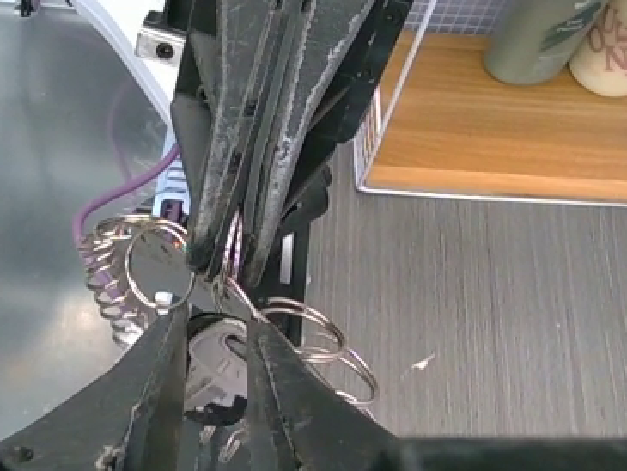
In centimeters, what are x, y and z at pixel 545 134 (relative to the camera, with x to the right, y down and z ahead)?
(21.8, -9.5, 67.4)

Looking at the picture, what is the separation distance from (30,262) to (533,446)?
567 millimetres

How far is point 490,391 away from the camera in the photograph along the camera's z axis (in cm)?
56.0

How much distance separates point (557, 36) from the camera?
63.9 centimetres

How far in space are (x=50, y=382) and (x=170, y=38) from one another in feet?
1.231

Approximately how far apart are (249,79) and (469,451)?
0.136 meters

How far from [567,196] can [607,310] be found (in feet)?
0.363

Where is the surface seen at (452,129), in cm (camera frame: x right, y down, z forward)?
(12.9, -9.9, 66.1)

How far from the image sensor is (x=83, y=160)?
0.598m

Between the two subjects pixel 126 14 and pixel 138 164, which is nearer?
pixel 126 14

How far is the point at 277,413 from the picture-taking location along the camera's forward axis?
0.090 meters

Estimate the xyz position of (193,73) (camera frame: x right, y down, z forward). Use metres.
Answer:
(-0.037, -0.050, 0.205)

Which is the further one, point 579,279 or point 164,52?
point 579,279

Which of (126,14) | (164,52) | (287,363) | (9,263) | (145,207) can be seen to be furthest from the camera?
(145,207)

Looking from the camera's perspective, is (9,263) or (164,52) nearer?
(164,52)

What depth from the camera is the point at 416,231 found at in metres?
0.619

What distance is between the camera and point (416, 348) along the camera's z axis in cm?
56.7

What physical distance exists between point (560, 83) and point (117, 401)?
69.4 centimetres

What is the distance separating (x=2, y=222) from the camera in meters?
0.557

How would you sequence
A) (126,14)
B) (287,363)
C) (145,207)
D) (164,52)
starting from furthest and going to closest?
(145,207), (126,14), (164,52), (287,363)

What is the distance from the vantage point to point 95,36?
0.665 m

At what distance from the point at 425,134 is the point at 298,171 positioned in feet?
1.555

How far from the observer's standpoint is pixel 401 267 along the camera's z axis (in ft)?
1.968
